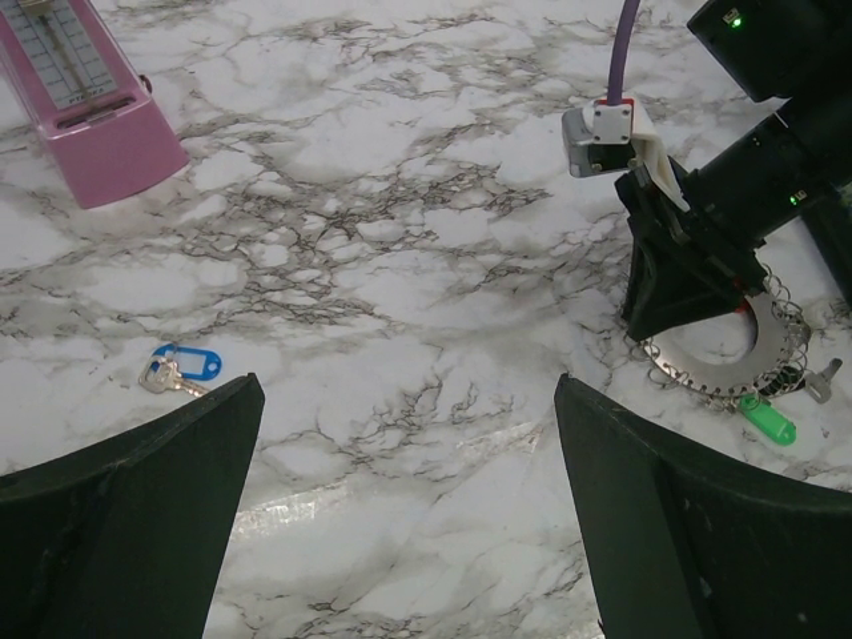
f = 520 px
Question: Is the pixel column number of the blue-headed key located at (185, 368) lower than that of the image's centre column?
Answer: Yes

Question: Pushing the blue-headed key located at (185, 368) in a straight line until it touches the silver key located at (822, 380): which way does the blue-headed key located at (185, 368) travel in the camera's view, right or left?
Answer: Right

